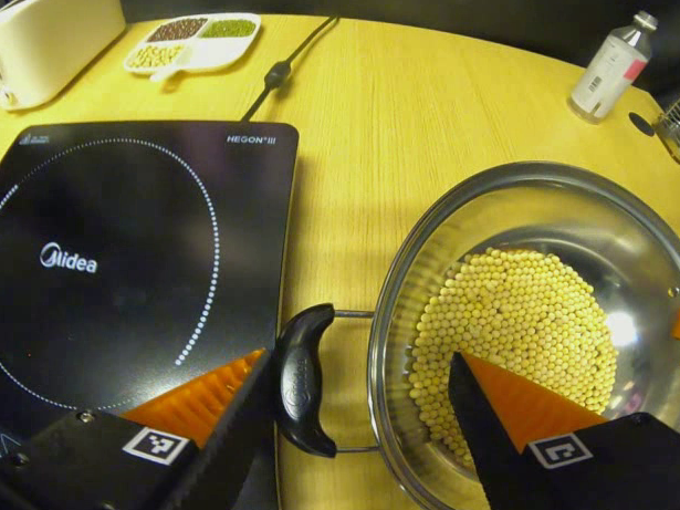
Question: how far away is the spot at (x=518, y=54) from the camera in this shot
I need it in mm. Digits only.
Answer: 407

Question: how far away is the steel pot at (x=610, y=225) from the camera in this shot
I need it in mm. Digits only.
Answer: 204

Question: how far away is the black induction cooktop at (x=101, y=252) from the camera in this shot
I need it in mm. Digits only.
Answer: 172

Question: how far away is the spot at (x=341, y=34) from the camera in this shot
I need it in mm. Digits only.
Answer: 374

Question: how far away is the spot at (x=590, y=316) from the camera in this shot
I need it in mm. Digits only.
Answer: 217

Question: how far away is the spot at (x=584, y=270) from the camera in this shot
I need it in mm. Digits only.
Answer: 228

